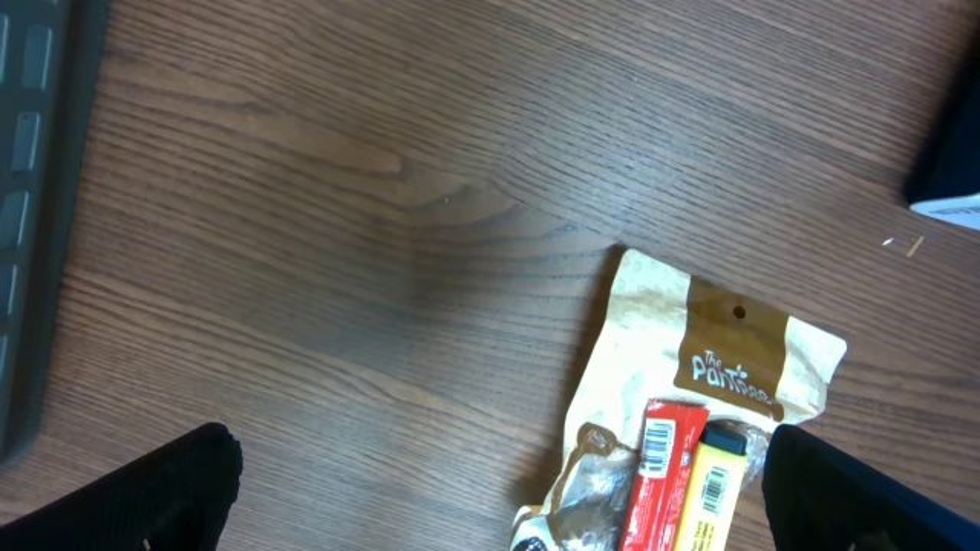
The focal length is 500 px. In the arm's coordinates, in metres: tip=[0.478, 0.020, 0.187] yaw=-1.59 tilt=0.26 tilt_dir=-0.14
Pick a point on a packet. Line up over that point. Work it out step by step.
Packet: pixel (699, 346)
Going straight down, the gripper lands at: (480, 269)
Error right in the picture ~ 0.117 m
Error up in the picture ~ -0.036 m
Picture right, in the arm's axes = (cos(yaw), sin(yaw)) = (cos(-1.59), sin(-1.59)) = (-0.019, -1.000)
Picture up, in the arm's axes = (-sin(yaw), cos(yaw)) = (1.000, -0.019)
Move = error right * picture right + error up * picture up = 0.117 * (-0.019, -1.000) + (-0.036) * (1.000, -0.019) = (-0.038, -0.116) m
Goal = tip + move = (0.478, 0.020) + (-0.038, -0.116) = (0.440, -0.096) m
Length of the move = sqrt((-0.038)**2 + (-0.116)**2) = 0.122 m
Already lined up (within 0.02 m)? 0.122 >= 0.02, so no
